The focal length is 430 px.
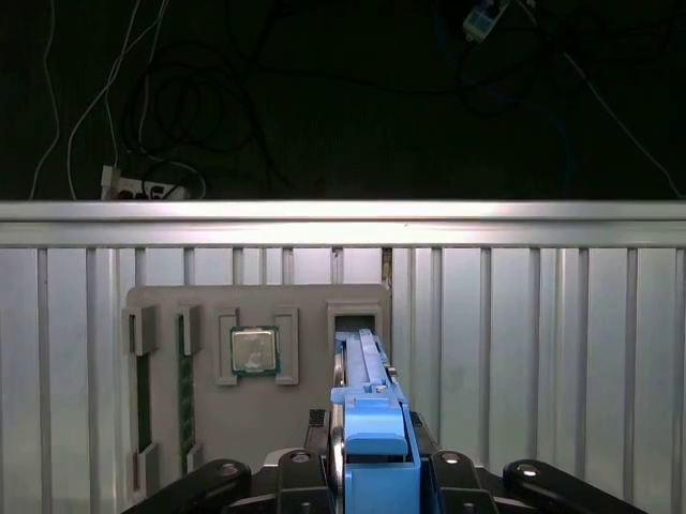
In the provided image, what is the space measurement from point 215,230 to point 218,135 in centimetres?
91.8

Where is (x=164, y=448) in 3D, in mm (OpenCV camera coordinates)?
(-141, 147, 333)

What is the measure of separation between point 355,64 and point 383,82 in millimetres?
91

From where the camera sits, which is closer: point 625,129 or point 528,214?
point 528,214

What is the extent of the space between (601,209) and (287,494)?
0.342m

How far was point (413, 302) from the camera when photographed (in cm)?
34.2

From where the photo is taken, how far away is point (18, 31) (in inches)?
46.20

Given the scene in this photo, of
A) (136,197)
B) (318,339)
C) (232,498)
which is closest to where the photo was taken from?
(232,498)

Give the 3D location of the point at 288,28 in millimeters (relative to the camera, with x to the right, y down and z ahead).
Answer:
(-148, -641, 1149)

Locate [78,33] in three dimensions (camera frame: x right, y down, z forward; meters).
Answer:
(-0.738, -0.641, 1.171)

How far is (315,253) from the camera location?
340 mm

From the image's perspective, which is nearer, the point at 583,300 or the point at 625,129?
the point at 583,300

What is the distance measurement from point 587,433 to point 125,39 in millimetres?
1382

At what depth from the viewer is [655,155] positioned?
3.852ft

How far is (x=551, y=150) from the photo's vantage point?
1.167 metres

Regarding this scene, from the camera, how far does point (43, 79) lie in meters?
1.174

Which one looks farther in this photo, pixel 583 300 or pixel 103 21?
pixel 103 21

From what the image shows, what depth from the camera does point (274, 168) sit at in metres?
1.163

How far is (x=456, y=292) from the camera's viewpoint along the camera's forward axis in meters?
0.341

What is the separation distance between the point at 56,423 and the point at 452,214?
36.4 cm

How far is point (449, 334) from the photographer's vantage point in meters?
0.342

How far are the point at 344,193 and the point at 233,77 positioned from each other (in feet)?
1.451

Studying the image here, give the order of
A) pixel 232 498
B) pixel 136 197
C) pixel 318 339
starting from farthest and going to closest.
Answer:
1. pixel 136 197
2. pixel 318 339
3. pixel 232 498
